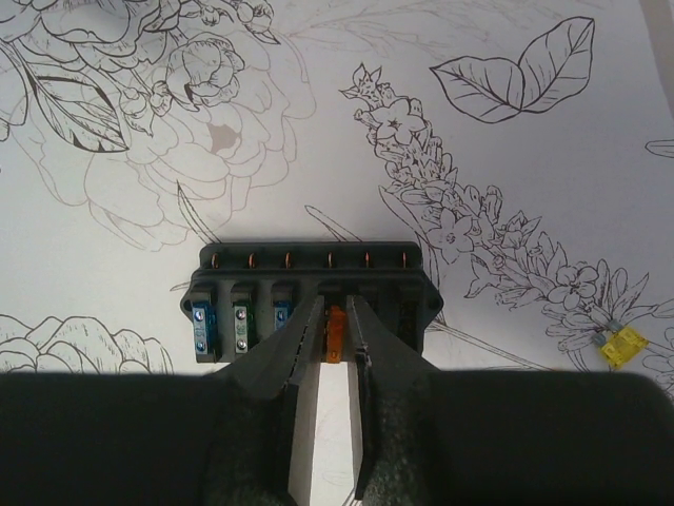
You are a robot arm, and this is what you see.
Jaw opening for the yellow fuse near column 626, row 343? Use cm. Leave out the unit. 1.8
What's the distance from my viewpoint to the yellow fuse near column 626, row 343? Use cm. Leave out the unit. 18.9
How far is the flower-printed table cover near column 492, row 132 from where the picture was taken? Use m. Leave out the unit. 0.172
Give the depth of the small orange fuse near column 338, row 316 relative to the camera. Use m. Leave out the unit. 0.148
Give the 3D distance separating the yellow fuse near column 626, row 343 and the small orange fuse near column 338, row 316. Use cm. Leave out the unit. 14.0
